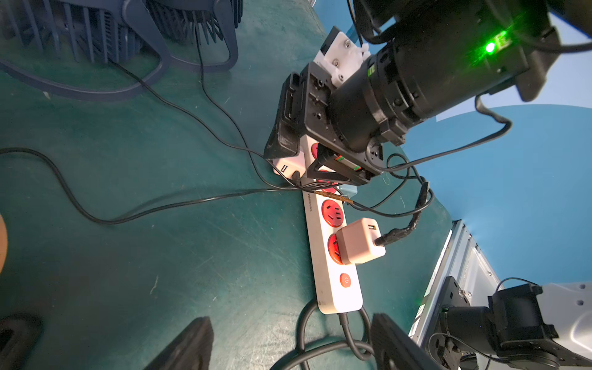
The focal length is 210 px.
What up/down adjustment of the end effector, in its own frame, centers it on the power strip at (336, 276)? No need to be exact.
down 10 cm
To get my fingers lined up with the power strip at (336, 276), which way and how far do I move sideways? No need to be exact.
right 5 cm
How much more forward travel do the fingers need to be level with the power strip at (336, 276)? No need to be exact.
11 cm
